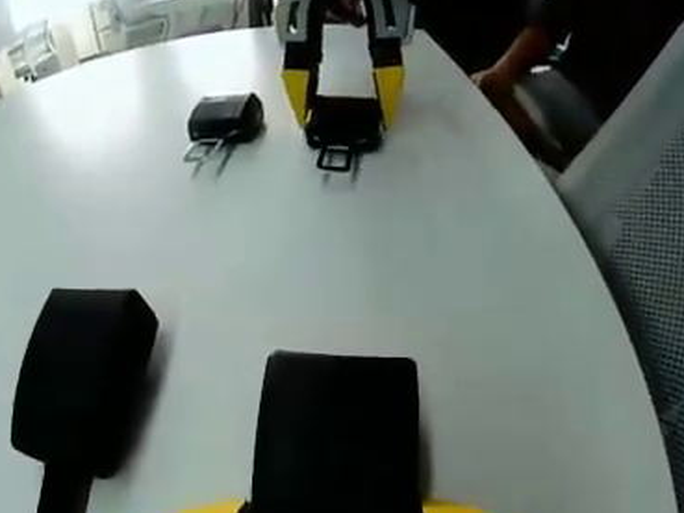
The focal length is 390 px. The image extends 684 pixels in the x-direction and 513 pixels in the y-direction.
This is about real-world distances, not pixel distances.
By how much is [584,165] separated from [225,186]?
0.25 meters

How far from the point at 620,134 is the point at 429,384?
213 millimetres

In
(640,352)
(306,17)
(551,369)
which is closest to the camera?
(551,369)

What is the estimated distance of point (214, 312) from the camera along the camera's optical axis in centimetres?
17.5

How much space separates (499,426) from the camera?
0.454ft

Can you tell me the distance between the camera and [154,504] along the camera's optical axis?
0.11 metres

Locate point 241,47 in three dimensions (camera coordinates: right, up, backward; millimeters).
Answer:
(-141, 316, -510)

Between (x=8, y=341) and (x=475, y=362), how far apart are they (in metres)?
0.24

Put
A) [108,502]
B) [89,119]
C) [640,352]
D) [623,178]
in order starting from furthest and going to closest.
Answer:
[89,119], [623,178], [640,352], [108,502]

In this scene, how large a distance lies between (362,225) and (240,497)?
0.15 meters

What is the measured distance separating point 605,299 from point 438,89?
0.922ft

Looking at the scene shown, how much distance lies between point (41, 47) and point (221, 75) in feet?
15.79

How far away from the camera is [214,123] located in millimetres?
266

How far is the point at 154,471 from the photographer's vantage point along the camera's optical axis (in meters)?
0.12

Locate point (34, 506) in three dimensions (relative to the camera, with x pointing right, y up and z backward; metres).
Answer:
(-0.129, -0.099, -0.100)

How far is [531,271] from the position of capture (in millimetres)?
201

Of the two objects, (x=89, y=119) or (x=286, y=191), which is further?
(x=89, y=119)

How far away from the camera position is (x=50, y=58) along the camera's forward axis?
126.12 inches

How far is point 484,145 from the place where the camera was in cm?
29.9

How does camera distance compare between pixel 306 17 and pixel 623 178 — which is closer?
pixel 623 178

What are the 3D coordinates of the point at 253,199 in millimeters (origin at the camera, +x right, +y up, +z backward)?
(-54, 36, -235)

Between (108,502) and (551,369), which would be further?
(551,369)

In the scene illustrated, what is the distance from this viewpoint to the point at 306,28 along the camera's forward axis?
9.91 inches
